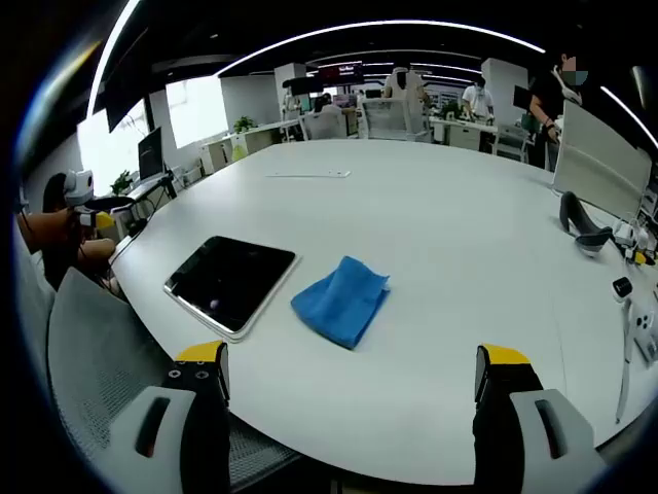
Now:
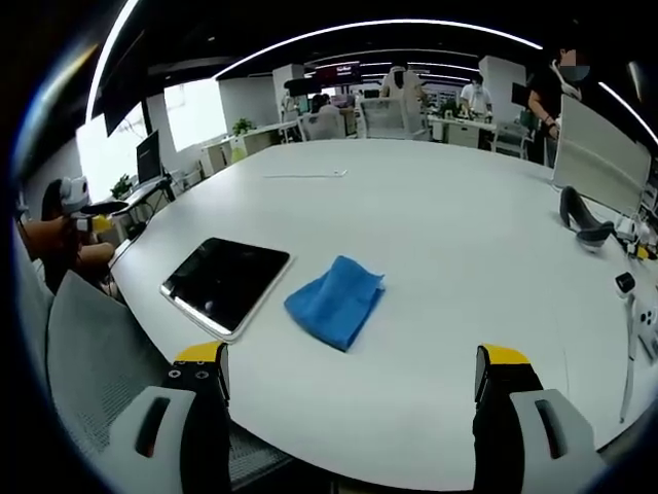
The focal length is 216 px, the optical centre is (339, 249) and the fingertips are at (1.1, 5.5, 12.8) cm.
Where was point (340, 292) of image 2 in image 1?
[347, 292]
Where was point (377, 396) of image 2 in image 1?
[382, 394]
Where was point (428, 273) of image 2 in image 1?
[430, 274]
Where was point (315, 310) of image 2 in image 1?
[323, 309]
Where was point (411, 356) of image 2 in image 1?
[415, 356]
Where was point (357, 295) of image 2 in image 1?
[363, 296]
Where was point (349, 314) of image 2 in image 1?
[355, 314]
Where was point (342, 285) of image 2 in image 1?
[348, 285]
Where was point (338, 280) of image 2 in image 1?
[345, 280]
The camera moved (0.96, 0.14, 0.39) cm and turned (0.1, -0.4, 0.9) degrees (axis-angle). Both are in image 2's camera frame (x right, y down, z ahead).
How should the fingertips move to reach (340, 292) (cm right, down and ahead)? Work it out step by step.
Match in image 1: (347, 292)
Lens distortion: small
With the camera's turn undone = (347, 292) rotated by (-0.1, 0.4, -0.9) degrees = (349, 292)
Shift in x = 349 - 340 = 9 px, too small to triangulate
Estimated depth ≈ 24.0 cm
Right of the camera = (x - centre x) × depth / focal length = (340 - 339) × 24.0 / 216 = 0.1 cm
Down from the camera = (y - centre y) × depth / focal length = (292 - 249) × 24.0 / 216 = 4.8 cm
Offset = (right, down, depth) - fingertips = (0.1, 4.8, 24.0) - (1.1, 5.5, 12.8) = (-1.0, -0.7, 11.2) cm
If I closed now, would that point be between the fingertips? no
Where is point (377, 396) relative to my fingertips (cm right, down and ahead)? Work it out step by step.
Match in image 1: (382, 394)
Lens distortion: too large to triangulate
Estimated depth ≈ 15.6 cm
Right of the camera ≈ 3.4 cm
Down from the camera ≈ 12.9 cm
Offset = (right, down, depth) - fingertips = (3.4, 12.9, 15.6) - (1.1, 5.5, 12.8) = (2.3, 7.4, 2.8) cm
If I closed now, would that point be between the fingertips? no
